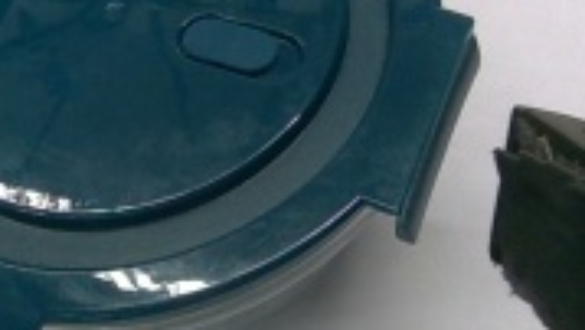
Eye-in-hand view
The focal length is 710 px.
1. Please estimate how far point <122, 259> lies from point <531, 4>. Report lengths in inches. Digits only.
7.0
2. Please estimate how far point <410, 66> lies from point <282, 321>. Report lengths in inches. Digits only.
3.3
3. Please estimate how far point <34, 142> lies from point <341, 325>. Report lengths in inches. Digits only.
3.9
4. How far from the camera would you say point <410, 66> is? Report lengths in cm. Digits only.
15.3
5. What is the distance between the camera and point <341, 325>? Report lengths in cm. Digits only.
20.2
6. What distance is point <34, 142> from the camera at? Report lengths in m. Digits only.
0.149
